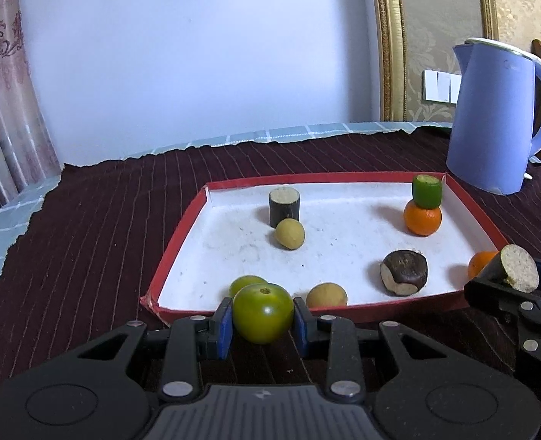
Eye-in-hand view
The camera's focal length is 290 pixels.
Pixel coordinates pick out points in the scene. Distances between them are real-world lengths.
line length the spot at pixel 170,256 to the spot at pixel 495,297 - 24.7 cm
the spot at pixel 106,108 depth value - 82.2 cm
distance from camera to the spot at pixel 495,297 - 11.2 cm
range to the spot at pixel 170,256 - 24.4 cm
farther from viewpoint the spot at pixel 358,203 vs the spot at pixel 263,315 - The spot at pixel 358,203
camera range gap the spot at pixel 172,132 over the spot at pixel 125,241 - 56.2 cm
